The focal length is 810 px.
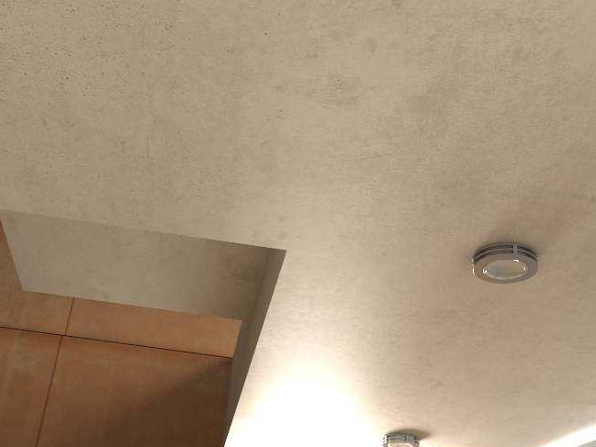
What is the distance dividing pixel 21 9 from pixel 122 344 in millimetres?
3377

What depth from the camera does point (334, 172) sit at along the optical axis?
6.56 ft

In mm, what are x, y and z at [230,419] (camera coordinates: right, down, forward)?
(-346, 995, 4117)

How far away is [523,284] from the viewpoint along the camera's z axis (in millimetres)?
2439

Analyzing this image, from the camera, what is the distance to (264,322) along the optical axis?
283 centimetres

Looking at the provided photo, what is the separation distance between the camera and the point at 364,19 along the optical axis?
155cm

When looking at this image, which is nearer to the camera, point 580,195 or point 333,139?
point 333,139

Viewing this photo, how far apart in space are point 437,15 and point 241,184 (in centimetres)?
74

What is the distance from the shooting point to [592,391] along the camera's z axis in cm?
315

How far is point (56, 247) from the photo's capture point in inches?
123

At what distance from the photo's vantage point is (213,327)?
196 inches

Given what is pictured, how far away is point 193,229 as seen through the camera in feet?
7.53

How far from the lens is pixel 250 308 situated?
347 centimetres

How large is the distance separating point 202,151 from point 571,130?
2.76 feet

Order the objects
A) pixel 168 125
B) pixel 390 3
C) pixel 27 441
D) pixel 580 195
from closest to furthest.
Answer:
pixel 390 3, pixel 168 125, pixel 580 195, pixel 27 441

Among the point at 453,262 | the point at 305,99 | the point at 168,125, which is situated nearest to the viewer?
the point at 305,99

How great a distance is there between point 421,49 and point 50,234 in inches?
73.8

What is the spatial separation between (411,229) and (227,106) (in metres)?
0.67

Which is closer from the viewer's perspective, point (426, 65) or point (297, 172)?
point (426, 65)

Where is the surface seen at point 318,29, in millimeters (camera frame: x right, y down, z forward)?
(39, -375, 1584)

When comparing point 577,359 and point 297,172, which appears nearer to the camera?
point 297,172

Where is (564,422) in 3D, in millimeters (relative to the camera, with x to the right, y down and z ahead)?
(1130, 847, 3501)

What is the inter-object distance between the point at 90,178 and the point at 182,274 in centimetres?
118
